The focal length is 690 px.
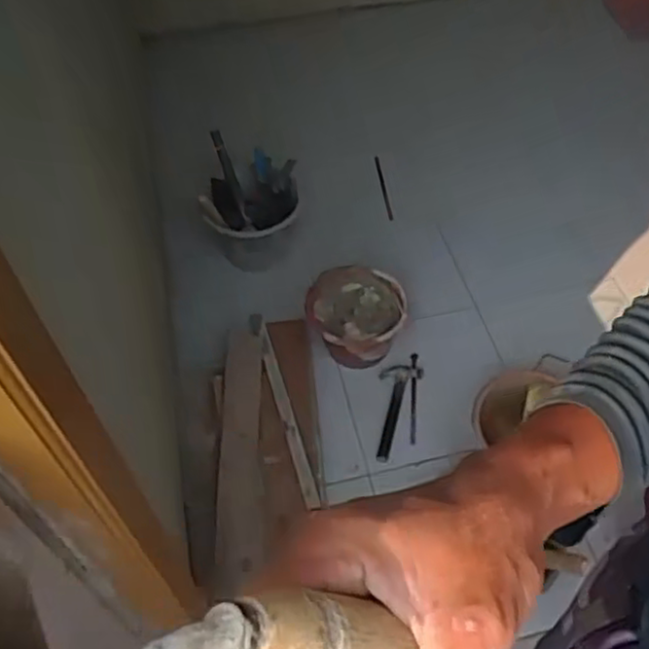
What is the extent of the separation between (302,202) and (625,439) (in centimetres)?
159.0

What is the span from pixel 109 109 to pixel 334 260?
2.410ft

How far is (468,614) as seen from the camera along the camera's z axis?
0.732ft

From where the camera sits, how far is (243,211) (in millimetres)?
1901

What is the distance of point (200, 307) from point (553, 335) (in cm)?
98.7

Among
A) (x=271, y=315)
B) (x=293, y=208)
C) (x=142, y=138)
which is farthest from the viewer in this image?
(x=271, y=315)

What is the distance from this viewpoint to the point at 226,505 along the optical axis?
1412 mm

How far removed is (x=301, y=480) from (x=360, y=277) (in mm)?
515

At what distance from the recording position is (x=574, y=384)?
336 mm

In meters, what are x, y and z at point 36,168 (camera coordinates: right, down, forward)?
(-0.639, -0.347, 1.556)

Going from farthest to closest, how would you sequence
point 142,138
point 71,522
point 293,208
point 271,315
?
point 271,315 > point 293,208 > point 142,138 > point 71,522

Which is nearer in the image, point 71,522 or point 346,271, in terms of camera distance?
point 71,522

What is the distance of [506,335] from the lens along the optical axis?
187.4 centimetres

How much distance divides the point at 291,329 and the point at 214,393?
0.977ft

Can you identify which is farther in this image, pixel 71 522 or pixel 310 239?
pixel 310 239

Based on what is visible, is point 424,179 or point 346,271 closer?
point 346,271

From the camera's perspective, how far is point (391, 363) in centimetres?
173.3

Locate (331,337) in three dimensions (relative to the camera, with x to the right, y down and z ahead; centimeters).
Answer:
(1.7, 2.9, 160.9)

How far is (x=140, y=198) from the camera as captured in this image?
1.680 meters

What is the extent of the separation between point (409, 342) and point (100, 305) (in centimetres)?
80.7

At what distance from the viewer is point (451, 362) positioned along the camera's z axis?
182.8 centimetres

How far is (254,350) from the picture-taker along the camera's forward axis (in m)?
1.759

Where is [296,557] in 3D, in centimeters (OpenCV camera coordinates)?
(-0.9, 7.7, 23.1)
